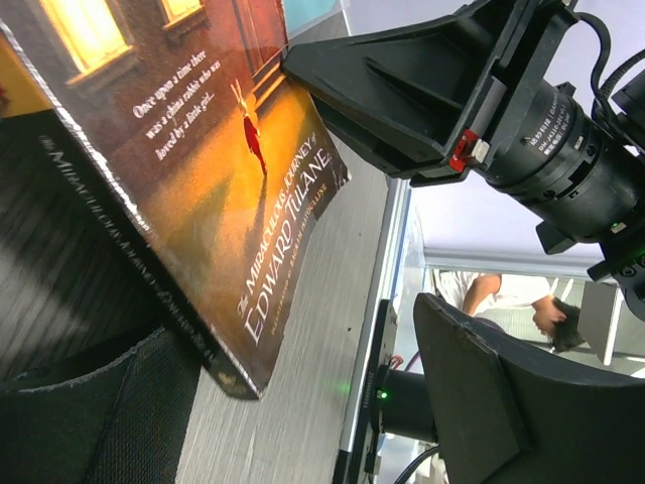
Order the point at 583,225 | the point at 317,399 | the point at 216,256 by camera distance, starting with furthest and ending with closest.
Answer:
the point at 317,399 > the point at 583,225 > the point at 216,256

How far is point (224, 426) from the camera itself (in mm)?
166

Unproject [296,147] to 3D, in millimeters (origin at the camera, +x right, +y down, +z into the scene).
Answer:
(-11, -41, 167)

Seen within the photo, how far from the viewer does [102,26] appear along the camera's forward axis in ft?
0.258

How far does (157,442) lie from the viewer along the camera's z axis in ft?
0.309

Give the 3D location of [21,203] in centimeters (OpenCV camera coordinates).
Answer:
(-6.6, -0.9, 8.6)

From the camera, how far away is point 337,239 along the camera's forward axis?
284 mm

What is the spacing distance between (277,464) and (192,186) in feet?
0.585

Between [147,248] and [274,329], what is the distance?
0.061m

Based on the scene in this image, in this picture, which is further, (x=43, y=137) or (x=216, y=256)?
(x=216, y=256)

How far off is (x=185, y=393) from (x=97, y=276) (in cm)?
4.1

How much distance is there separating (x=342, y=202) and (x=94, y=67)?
220mm

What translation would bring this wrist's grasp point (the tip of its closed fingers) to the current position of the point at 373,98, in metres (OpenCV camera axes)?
(0.025, -0.082, 0.024)

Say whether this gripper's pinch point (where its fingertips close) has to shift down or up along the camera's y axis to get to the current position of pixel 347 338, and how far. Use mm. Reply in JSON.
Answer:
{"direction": "down", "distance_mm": 59}

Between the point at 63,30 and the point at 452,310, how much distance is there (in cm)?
11.1

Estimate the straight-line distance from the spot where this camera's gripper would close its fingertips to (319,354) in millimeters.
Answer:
130

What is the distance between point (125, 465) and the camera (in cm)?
7.9

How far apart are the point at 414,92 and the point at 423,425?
30.4cm

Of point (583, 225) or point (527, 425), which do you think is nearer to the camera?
point (527, 425)

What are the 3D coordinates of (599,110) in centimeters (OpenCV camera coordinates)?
(14.3, -6.9, 20.2)

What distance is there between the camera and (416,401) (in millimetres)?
367

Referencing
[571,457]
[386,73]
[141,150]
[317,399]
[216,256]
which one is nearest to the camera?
[571,457]

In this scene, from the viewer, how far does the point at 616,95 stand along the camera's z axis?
0.658 feet

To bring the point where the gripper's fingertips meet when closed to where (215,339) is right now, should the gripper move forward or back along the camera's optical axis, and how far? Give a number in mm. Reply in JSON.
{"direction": "back", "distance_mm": 43}

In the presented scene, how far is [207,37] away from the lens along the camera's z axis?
0.367 ft

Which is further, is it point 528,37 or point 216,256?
point 528,37

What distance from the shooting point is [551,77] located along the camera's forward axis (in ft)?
1.297
